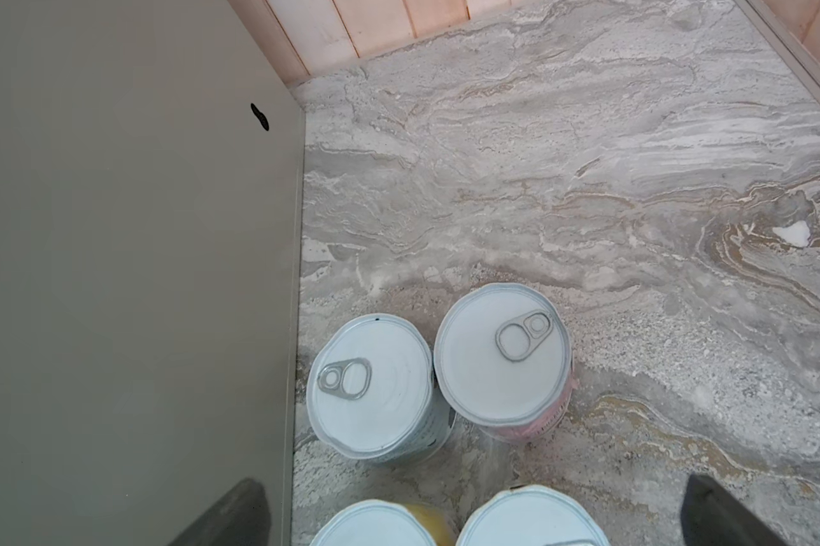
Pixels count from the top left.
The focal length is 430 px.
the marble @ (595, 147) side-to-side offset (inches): 4 right
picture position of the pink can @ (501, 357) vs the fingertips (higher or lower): higher
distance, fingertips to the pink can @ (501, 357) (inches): 5
